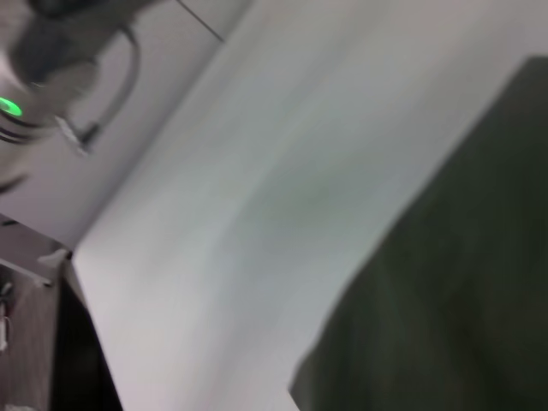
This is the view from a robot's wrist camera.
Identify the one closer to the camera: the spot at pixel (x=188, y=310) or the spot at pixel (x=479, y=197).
The spot at pixel (x=479, y=197).
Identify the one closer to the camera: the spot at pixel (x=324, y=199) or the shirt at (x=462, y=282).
The shirt at (x=462, y=282).
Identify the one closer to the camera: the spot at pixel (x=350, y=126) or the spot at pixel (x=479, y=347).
The spot at pixel (x=479, y=347).
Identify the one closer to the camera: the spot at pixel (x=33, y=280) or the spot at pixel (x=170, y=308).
The spot at pixel (x=170, y=308).
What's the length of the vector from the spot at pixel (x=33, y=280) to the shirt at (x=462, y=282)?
About 324.9 cm.
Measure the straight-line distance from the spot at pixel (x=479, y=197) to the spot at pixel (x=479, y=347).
About 9.1 cm.
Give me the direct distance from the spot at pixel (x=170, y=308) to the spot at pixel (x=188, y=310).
About 3.2 cm.
